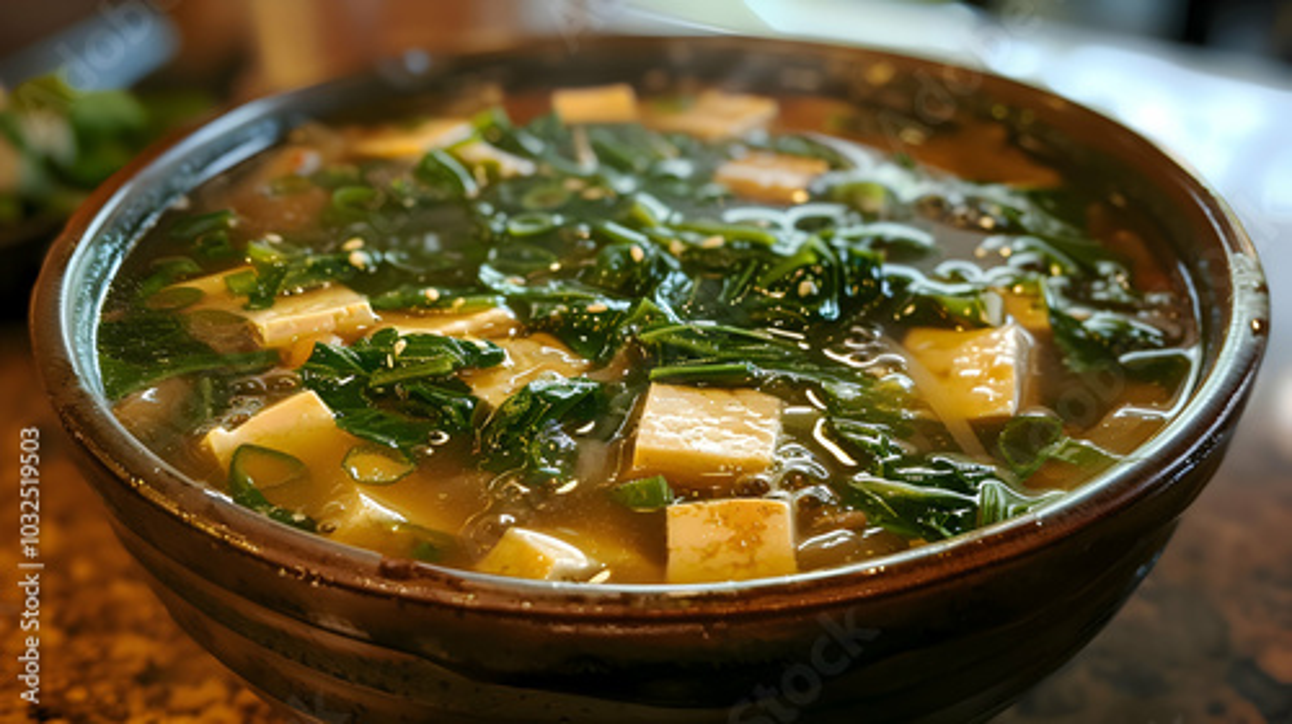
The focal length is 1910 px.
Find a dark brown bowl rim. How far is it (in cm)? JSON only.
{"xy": [652, 596], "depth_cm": 23.7}
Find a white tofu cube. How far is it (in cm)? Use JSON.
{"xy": [706, 435], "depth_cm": 28.8}
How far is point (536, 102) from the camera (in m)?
0.42
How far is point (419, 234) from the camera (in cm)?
35.8
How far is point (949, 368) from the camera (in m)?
0.31
